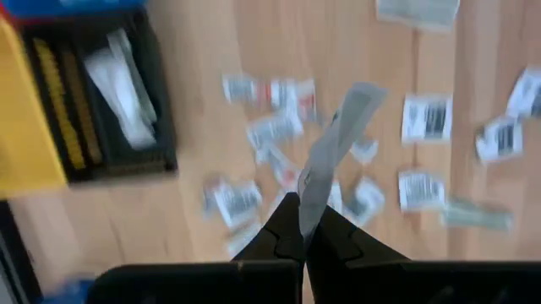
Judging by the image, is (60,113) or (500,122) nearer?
(60,113)

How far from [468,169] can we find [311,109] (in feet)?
0.675

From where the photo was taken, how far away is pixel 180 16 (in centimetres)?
27.9

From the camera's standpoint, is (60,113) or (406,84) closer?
(60,113)

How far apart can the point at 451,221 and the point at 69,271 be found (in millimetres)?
490

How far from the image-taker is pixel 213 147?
0.313m

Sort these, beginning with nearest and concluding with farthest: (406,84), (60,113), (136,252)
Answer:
1. (60,113)
2. (406,84)
3. (136,252)

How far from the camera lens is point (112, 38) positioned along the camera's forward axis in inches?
10.69

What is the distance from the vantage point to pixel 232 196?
0.327 meters

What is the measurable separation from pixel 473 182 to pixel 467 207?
3.2 cm

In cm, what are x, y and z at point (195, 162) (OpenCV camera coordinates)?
(-8.9, 0.9, 31.7)

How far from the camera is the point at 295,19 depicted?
0.282 metres

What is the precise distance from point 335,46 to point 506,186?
0.897ft

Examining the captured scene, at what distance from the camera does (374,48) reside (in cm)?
29.0

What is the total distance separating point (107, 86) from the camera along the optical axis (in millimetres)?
278

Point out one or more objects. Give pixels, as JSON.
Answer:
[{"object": "long narrow strip packet", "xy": [338, 127]}]

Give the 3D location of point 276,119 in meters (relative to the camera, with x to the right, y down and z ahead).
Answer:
(0.005, -0.039, 0.306)

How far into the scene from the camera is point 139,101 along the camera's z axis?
28.3 centimetres
